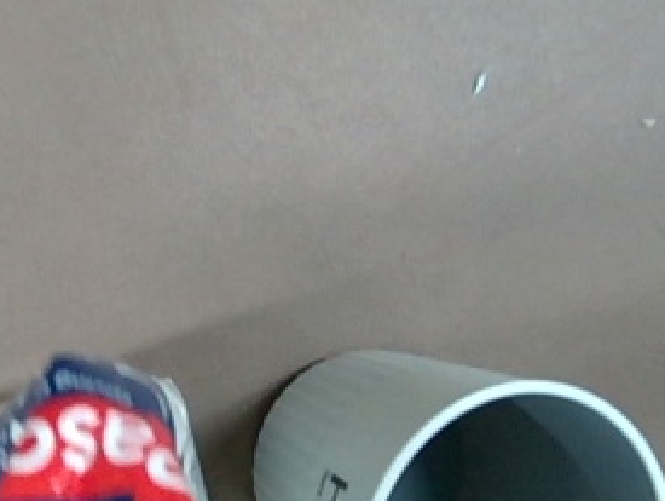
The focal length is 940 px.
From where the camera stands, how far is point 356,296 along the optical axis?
304mm

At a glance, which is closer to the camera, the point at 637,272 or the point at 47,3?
the point at 47,3

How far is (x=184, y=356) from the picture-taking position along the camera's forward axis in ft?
0.934

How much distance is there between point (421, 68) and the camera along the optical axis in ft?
1.020

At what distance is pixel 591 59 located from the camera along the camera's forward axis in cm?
33.2

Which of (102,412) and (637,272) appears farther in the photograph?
(637,272)

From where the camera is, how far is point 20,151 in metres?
0.267

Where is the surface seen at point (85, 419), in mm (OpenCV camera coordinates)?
(-39, 27, 146)

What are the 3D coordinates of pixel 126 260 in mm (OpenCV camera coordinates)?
(-62, 3, 278)

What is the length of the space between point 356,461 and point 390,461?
0.016 m

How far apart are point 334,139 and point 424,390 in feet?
0.334

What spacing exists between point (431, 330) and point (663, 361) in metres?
0.091

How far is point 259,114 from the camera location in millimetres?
292

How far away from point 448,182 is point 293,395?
3.47 inches

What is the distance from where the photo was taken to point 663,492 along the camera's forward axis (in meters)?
0.228

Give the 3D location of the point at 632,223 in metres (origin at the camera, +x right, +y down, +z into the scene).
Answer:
(0.103, -0.009, 0.339)

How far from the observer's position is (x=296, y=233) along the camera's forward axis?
0.973 ft

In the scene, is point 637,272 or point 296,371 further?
point 637,272

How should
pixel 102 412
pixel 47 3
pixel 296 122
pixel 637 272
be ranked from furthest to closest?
pixel 637 272 → pixel 296 122 → pixel 47 3 → pixel 102 412

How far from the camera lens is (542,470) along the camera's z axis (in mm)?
269

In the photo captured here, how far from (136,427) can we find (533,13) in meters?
0.229

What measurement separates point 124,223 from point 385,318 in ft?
0.295

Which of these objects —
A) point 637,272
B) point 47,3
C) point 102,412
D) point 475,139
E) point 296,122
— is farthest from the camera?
point 637,272
